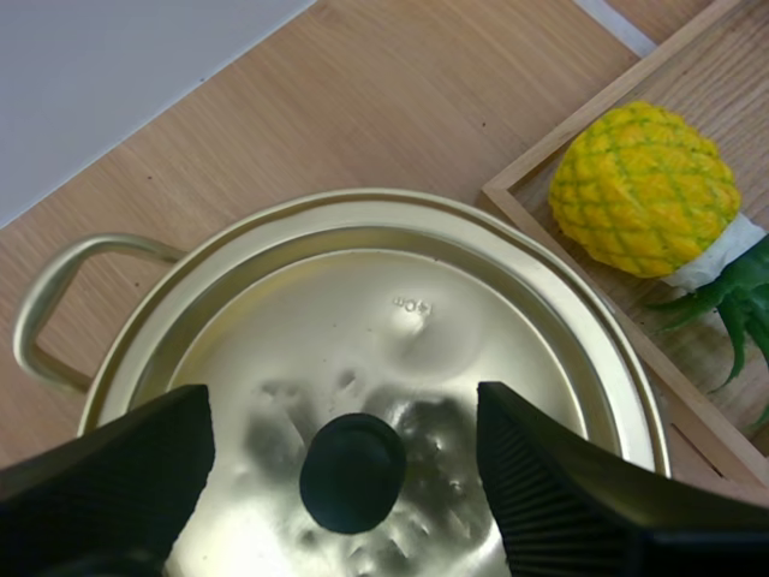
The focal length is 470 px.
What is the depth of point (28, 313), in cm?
13.2
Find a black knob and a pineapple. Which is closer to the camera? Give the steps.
Black knob: at (353, 469), depth ≈ 11.8 cm
Pineapple: at (644, 192), depth ≈ 16.0 cm
Comparison: 11.8 < 16.0
Answer: black knob
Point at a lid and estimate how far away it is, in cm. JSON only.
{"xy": [373, 303], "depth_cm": 14.9}
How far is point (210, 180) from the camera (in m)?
0.238
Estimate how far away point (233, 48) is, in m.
0.254
